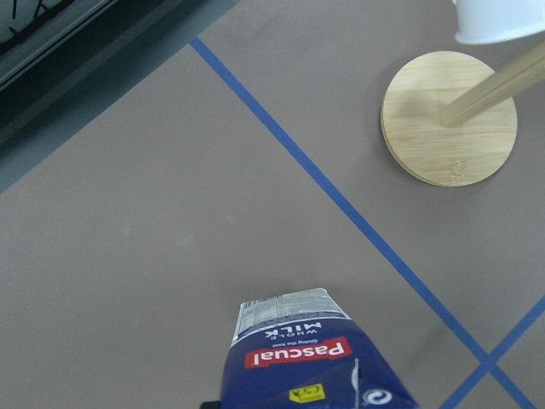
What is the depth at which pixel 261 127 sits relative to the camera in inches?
13.88

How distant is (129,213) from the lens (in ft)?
1.101

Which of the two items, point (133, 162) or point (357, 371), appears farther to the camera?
point (133, 162)

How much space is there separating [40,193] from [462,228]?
36.9 cm

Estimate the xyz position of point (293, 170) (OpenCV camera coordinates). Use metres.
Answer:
(0.018, -0.032, 0.351)

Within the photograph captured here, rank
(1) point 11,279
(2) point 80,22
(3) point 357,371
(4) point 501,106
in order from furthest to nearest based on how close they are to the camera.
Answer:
(2) point 80,22, (4) point 501,106, (1) point 11,279, (3) point 357,371

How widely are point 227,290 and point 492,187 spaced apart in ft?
0.849

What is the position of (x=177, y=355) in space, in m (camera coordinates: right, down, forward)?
(-0.079, 0.123, 0.328)

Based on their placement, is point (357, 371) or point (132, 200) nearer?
point (357, 371)

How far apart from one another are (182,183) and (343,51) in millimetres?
190

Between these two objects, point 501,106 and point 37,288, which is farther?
point 501,106

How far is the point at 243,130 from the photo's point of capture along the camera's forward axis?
351 mm

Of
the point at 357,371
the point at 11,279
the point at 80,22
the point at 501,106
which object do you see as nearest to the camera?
the point at 357,371

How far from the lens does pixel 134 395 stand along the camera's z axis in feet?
1.058

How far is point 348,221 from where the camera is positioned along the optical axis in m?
0.351

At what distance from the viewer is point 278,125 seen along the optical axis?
35.4 cm

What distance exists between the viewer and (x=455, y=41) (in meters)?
0.377

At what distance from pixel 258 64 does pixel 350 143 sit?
0.360ft

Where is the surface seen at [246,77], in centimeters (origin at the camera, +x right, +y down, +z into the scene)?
(-2.4, -11.6, 35.6)

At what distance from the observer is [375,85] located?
1.199 feet

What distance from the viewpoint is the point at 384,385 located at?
147 mm

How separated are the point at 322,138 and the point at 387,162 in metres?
0.064

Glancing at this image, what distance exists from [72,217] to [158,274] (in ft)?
0.283
